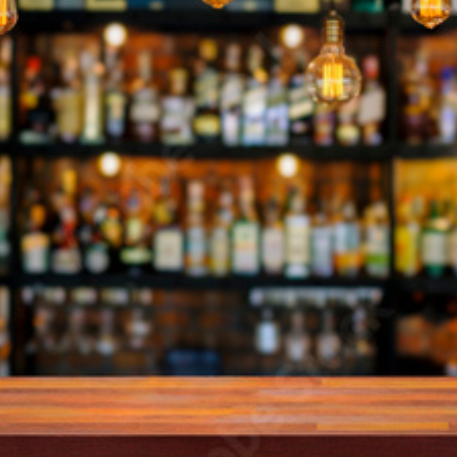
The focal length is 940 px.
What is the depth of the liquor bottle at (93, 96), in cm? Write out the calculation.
Edges: (92, 50), (92, 143)
Actual size ≈ 31.1 cm
Size in pixels = 143 - 50 = 93 px
Depth = focal length × actual size / size in pixels = 940 × 31.1 / 93 = 314.3 cm
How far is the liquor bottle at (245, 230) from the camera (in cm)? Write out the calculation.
Edges: (246, 175), (245, 274)
Actual size ≈ 33.0 cm
Size in pixels = √((246 - 245)² + (274 - 175)²) = 99 px
Depth = focal length × actual size / size in pixels = 940 × 33.0 / 99 = 313.3 cm
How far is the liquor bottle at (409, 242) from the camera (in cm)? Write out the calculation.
Edges: (407, 199), (407, 276)
Actual size ≈ 25.7 cm
Size in pixels = 276 - 199 = 77 px
Depth = focal length × actual size / size in pixels = 940 × 25.7 / 77 = 313.7 cm
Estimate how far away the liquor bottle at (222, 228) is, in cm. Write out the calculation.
Edges: (224, 190), (218, 276)
Actual size ≈ 28.8 cm
Size in pixels = √((224 - 218)² + (276 - 190)²) = 86 px
Depth = focal length × actual size / size in pixels = 940 × 28.8 / 86 = 314.8 cm
